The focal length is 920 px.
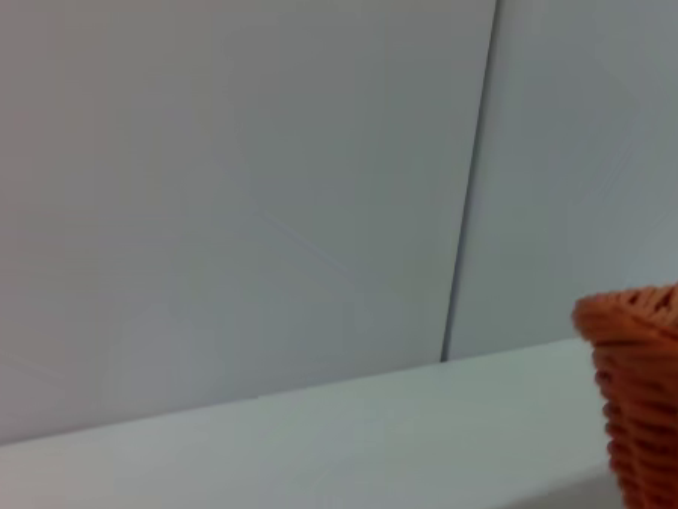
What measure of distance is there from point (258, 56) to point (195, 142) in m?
0.05

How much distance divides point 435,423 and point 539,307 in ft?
0.48

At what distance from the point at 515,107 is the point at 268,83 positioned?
0.16 m

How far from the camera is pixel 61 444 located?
1.446 feet

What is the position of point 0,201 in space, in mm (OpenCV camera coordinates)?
(-143, -22, 393)

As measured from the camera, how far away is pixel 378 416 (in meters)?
0.50

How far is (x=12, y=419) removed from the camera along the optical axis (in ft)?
1.42

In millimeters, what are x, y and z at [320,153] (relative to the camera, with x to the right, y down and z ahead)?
(-9, -51, 469)

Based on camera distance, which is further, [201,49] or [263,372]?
[263,372]

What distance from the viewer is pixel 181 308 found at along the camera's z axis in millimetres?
459

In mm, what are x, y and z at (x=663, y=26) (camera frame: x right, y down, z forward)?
(198, -139, 570)

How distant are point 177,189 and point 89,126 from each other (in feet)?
0.17

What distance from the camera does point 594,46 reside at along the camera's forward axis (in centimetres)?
54.3

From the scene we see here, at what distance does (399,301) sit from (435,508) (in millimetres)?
150

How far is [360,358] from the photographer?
53.5 centimetres

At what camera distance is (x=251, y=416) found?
486 mm

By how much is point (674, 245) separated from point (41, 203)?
45.0 cm

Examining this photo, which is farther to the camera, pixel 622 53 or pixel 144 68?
pixel 622 53

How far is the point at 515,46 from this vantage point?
0.51 meters

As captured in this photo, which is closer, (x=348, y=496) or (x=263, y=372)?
(x=348, y=496)

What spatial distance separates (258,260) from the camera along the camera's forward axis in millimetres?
472
